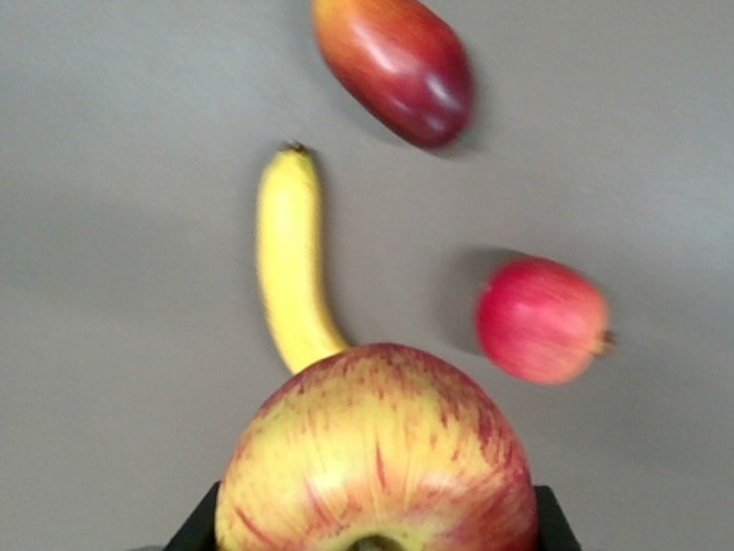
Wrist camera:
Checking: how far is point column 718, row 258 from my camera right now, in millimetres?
398 mm from the camera.

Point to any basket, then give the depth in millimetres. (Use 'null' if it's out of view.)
null

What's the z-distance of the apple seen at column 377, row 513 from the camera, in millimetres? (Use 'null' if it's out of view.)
I'd say 118 mm.

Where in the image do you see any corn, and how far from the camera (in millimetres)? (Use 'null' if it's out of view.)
null

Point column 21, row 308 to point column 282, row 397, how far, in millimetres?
Estimated: 380 mm.

